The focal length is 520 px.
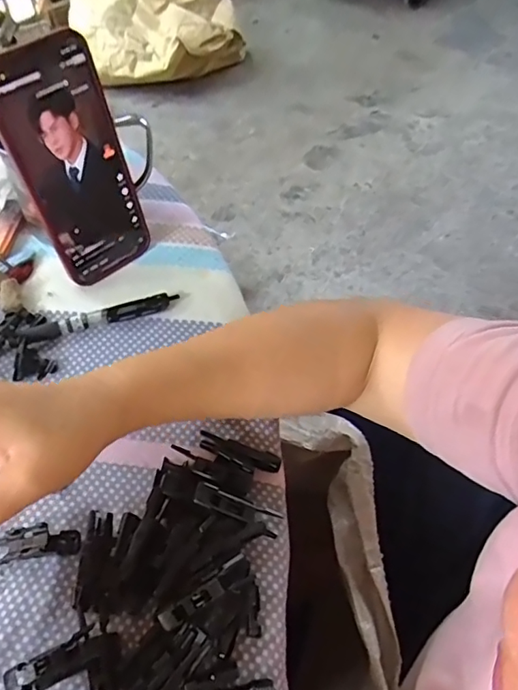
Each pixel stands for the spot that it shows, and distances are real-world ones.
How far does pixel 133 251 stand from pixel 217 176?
1541 millimetres

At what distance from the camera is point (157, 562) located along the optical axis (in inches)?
10.30

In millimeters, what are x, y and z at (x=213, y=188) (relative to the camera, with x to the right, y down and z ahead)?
(-162, -528, 1864)

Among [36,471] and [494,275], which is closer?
[36,471]

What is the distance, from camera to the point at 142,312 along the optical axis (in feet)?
1.322

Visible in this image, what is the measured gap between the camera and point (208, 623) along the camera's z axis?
0.894 ft

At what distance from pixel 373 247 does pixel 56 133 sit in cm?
139.2

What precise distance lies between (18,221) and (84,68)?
15.5cm

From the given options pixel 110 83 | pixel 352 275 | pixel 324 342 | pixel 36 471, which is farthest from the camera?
pixel 110 83

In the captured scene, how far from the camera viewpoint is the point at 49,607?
0.273 meters

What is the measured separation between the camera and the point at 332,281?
1.589m

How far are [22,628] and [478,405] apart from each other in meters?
0.284

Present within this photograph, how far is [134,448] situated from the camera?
337 mm

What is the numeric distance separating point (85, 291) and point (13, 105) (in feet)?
0.442

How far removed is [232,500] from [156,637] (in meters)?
0.084

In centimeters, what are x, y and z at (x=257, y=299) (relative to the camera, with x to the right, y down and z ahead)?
(-0.9, -12.4, 153.4)

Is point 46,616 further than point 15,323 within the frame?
No

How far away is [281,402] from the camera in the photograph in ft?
1.113

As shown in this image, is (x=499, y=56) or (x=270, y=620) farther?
(x=499, y=56)

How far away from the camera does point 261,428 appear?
1.151 ft

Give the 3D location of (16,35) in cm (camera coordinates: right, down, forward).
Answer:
(-108.2, -135.2, 242.3)

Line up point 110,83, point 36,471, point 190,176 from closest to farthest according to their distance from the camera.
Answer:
1. point 36,471
2. point 190,176
3. point 110,83

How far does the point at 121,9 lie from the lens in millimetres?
2200
